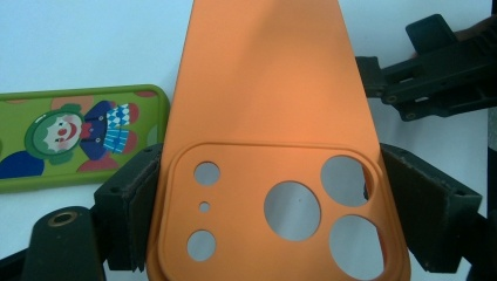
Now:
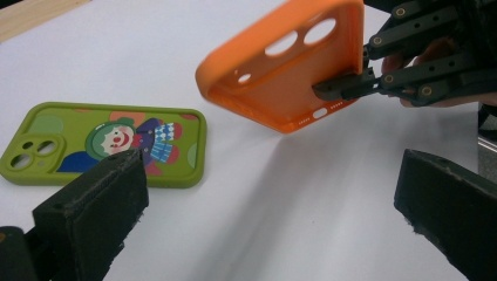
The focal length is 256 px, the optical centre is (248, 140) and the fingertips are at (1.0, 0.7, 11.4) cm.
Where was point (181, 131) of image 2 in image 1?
[137, 113]
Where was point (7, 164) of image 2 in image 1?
out of view
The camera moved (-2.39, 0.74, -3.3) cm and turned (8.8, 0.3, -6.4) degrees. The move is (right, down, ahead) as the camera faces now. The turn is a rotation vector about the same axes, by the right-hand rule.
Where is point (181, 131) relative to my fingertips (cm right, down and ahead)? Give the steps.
In image 1: (137, 113)
Lens distortion: small
Corrected for the turn = (137, 113) rotated by (-8.8, -0.3, 6.4) degrees = (138, 140)
Parallax in x = 138 - 181 = -43 px
Pixels from centre = 138 - 248 = -110 px
Depth = (focal length * move right - pixels from centre * move ahead) / parallax = (256 * (-2.39) - (-110) * (-3.3)) / (-43) = (-611.84 - 363) / (-43) = -974.84 / (-43) = 22.7 cm
Right of the camera = (x - centre x) * depth / focal length = (181 - 248) * 22.7 / 256 = -5.9 cm
Down from the camera = (y - centre y) * depth / focal length = (131 - 140) * 22.7 / 256 = -0.8 cm
Offset = (right, down, depth) - fingertips = (-5.9, -0.8, 22.7) - (1.0, 0.7, 11.4) = (-6.9, -1.5, 11.3) cm
Would the fingertips close on that exact spot? no
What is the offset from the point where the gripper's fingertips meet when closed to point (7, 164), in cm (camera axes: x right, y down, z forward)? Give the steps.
In image 1: out of view, so can't triangulate
Estimated depth ≈ 18.8 cm
Right of the camera ≈ -17.9 cm
Down from the camera ≈ 1.8 cm
Offset = (right, down, depth) - fingertips = (-17.9, 1.8, 18.8) - (1.0, 0.7, 11.4) = (-18.9, 1.1, 7.4) cm
Would the fingertips close on that exact spot? no
